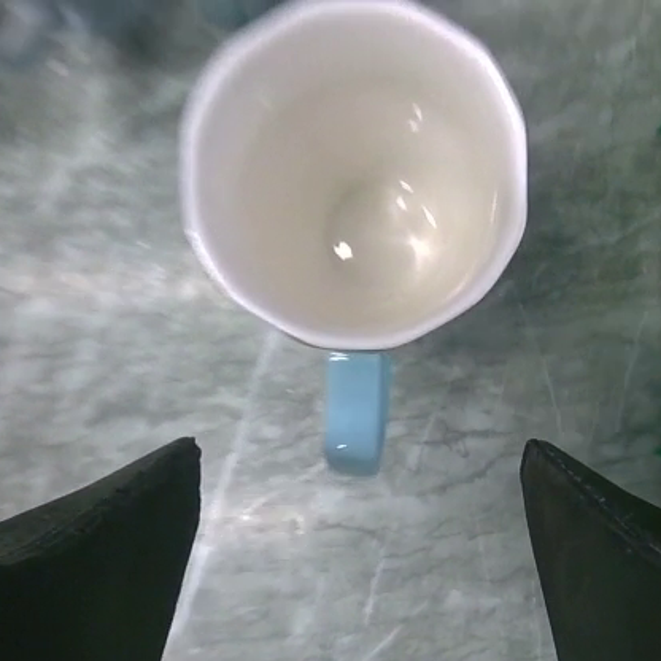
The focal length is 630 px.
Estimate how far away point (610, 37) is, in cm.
24.6
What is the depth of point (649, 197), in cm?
25.0
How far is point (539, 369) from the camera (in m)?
0.26
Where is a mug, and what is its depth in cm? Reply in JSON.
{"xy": [355, 173], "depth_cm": 24.6}
